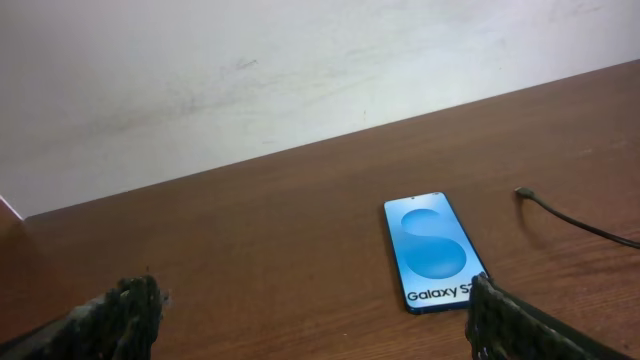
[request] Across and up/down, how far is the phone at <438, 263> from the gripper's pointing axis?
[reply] Right 4.4 inches, down 5.2 inches.
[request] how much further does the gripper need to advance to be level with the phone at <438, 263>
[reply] About 6.6 inches.
